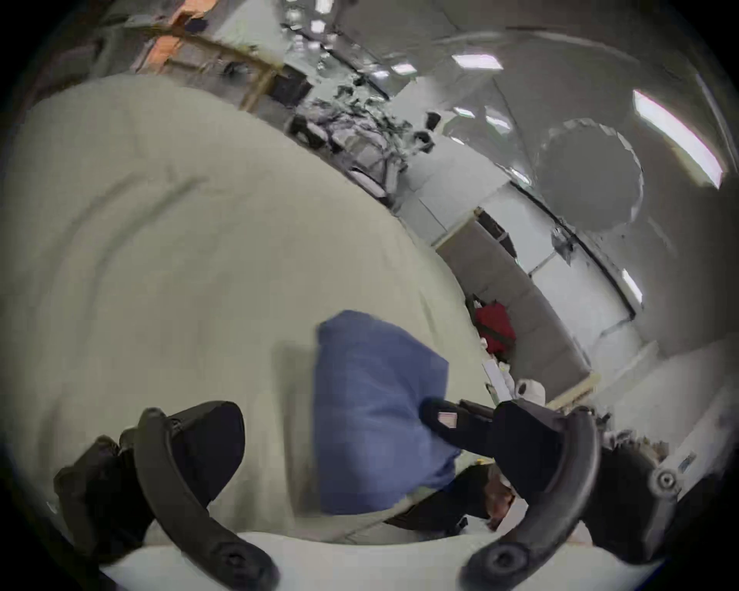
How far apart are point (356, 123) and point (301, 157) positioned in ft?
14.12

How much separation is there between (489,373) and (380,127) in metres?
2.80

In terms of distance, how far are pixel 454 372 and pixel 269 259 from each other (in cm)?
43.4

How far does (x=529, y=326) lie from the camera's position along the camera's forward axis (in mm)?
834

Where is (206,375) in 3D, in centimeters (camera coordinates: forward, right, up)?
(12.3, -11.8, -5.7)

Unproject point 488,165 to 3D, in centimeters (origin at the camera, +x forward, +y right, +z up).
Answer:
(246.1, 169.0, 186.3)

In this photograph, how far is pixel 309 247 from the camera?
13.18 inches

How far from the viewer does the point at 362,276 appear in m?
0.41

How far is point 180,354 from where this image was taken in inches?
4.55

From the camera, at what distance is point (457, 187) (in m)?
2.76

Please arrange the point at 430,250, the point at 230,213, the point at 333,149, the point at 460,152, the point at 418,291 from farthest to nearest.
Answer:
1. the point at 333,149
2. the point at 460,152
3. the point at 430,250
4. the point at 418,291
5. the point at 230,213

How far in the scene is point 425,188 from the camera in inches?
122.95

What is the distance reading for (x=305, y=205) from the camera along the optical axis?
0.43m

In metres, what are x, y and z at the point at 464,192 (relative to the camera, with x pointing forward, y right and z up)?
(2.672, 1.331, 1.452)

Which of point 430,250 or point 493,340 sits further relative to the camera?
point 430,250

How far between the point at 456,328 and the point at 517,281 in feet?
1.88

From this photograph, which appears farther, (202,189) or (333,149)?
(333,149)

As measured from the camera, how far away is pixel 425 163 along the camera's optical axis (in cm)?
321.5

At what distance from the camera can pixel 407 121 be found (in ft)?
14.57

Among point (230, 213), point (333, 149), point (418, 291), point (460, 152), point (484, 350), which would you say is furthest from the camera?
point (333, 149)

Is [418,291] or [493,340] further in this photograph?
[493,340]

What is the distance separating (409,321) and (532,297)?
0.82 metres

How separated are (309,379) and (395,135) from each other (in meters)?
2.51
